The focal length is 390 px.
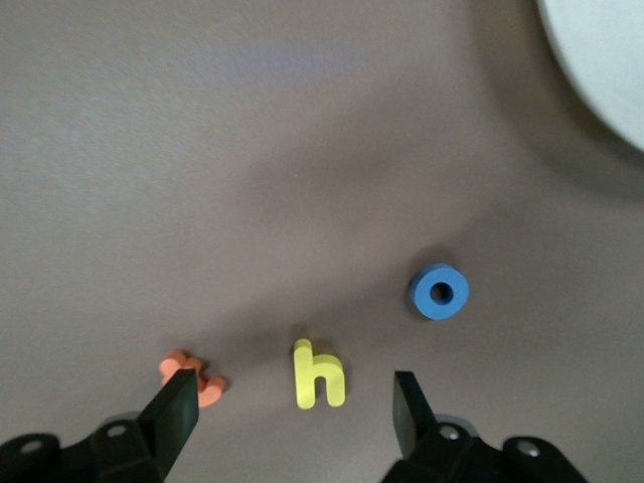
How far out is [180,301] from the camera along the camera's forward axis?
6.98 inches

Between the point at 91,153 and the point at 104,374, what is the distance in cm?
10.3

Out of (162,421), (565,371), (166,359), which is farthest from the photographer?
(565,371)

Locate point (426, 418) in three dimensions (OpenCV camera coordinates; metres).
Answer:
(0.031, 0.053, 0.118)

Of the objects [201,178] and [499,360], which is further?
[499,360]

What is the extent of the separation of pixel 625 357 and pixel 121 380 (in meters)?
0.252

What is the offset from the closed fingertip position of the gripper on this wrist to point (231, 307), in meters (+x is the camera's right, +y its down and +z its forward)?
(-0.032, -0.030, 0.015)

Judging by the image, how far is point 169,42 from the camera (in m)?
0.150

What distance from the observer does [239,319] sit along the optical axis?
0.181 metres

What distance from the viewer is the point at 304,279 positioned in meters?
0.178

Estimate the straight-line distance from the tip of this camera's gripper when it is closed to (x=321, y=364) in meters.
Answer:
0.021

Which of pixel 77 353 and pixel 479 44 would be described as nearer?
pixel 479 44

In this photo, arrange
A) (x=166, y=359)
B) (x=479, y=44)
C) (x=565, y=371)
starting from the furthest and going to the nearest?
(x=565, y=371), (x=166, y=359), (x=479, y=44)

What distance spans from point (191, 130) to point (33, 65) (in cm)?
6.3

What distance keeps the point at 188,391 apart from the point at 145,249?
0.215 feet

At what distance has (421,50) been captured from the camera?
0.511 feet

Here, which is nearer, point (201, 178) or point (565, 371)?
point (201, 178)

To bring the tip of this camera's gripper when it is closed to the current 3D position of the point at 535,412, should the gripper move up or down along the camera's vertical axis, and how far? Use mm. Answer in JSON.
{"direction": "down", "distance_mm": 29}

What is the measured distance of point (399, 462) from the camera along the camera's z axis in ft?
0.296

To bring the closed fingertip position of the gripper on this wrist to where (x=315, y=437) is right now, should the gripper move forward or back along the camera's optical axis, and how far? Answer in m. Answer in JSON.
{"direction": "forward", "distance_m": 0.036}

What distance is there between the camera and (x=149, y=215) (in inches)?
6.57

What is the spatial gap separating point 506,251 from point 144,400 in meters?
0.188

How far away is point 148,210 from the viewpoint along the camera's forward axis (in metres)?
0.166

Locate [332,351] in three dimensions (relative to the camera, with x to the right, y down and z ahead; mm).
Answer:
(4, 52, 188)

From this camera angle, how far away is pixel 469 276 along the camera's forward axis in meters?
0.182

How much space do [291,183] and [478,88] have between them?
8.7 centimetres

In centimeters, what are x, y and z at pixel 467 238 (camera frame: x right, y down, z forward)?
(6.5, -0.2, 17.7)
